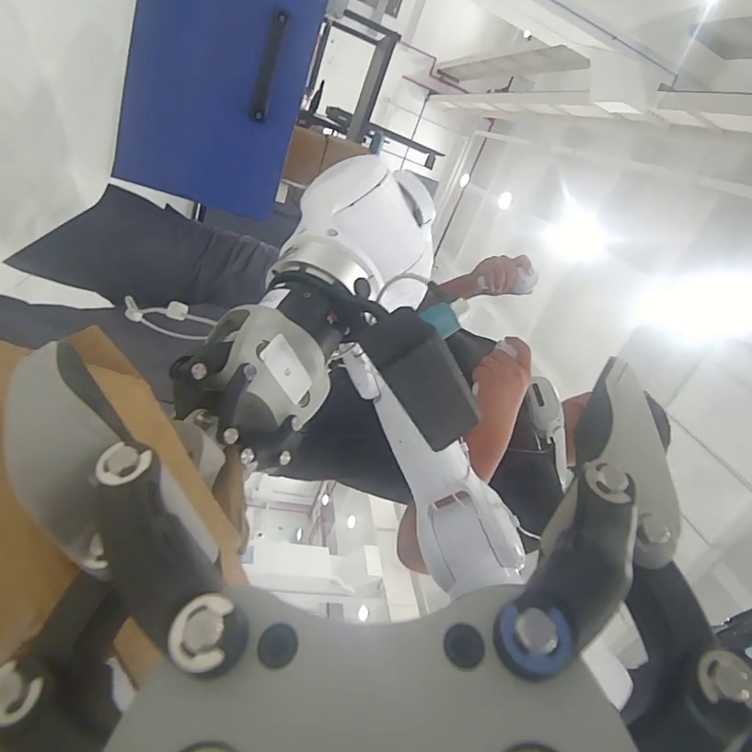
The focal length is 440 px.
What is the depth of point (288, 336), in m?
0.255
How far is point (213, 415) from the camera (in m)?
0.226
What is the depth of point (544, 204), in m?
7.409
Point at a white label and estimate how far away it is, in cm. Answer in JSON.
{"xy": [280, 356], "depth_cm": 25.0}
